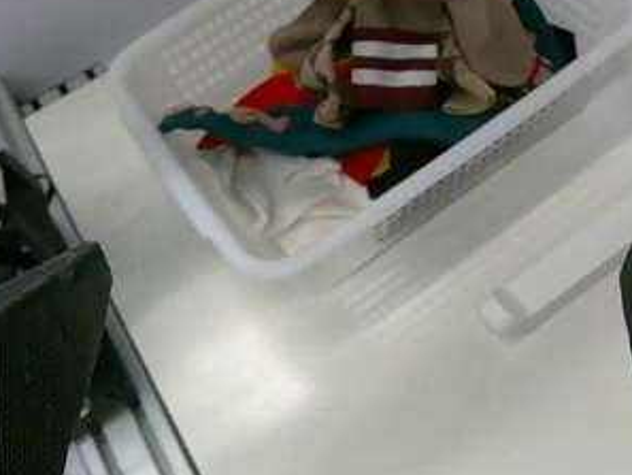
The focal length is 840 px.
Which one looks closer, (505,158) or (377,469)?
(377,469)

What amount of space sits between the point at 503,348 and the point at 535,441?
65mm

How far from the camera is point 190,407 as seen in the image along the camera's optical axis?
0.59 meters

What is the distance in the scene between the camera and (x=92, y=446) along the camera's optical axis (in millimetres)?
594

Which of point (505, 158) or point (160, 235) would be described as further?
point (160, 235)

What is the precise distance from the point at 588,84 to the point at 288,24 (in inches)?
10.06

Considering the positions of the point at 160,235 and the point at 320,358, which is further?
the point at 160,235

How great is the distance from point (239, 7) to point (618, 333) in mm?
384

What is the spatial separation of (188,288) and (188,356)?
0.06 metres

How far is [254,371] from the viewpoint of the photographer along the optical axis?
597 mm

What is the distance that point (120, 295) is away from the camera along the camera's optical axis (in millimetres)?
658

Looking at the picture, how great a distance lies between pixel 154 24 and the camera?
0.88m

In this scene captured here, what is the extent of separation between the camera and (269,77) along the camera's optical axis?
28.09 inches

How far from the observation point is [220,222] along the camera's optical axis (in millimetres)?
540

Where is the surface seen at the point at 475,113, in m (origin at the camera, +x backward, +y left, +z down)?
(-0.596, -0.116, -0.090)

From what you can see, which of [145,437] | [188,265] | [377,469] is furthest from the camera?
[188,265]

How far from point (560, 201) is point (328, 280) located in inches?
7.14

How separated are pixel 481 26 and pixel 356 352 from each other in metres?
0.25

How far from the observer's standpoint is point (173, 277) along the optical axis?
655 millimetres

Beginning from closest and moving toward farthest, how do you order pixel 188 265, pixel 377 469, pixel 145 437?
pixel 377 469 → pixel 145 437 → pixel 188 265

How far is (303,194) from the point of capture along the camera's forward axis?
0.64 meters

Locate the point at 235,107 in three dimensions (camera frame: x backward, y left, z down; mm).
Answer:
(-683, 65, -107)

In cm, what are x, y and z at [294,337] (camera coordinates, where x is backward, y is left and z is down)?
(-60.3, 1.4, 6.9)
